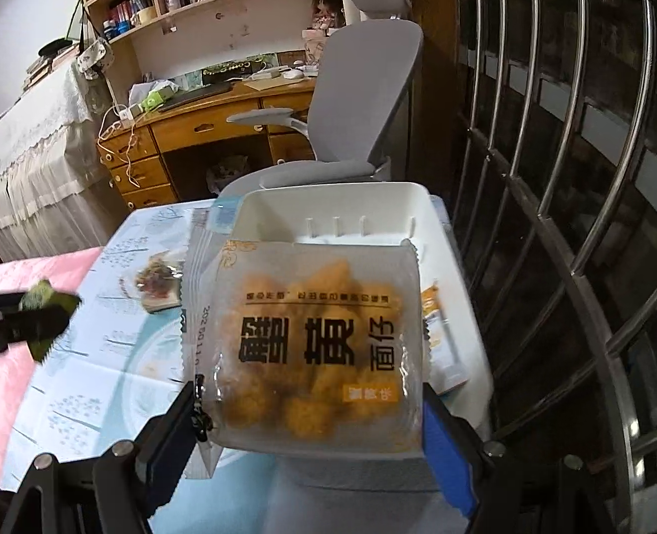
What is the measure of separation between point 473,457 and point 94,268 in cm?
65.9

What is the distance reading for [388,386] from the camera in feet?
0.307

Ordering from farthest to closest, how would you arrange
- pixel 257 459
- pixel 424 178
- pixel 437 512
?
pixel 424 178, pixel 257 459, pixel 437 512

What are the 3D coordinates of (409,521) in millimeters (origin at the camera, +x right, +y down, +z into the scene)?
(78, 223, 197)

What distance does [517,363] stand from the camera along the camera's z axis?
0.456 metres

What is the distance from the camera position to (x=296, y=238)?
464 millimetres

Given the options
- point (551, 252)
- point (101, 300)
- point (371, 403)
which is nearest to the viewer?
point (371, 403)

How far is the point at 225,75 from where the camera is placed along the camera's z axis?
124.2 cm

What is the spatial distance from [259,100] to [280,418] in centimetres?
115.9

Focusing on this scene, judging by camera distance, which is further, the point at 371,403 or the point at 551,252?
the point at 551,252

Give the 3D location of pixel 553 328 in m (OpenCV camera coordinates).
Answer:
(0.330, 0.077, 0.351)

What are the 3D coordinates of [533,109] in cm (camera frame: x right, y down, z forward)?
(33.7, -26.9, 37.1)

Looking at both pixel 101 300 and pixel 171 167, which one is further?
pixel 171 167

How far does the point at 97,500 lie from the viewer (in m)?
0.038

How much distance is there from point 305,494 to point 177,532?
143mm

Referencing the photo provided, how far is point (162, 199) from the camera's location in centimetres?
132.9

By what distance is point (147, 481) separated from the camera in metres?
0.053

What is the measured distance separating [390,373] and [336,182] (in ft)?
1.727

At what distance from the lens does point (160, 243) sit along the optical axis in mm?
507

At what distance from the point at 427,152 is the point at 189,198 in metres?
1.154

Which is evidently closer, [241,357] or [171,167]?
[241,357]

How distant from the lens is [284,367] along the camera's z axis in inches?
3.64

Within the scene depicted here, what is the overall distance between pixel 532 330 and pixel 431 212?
26.4cm
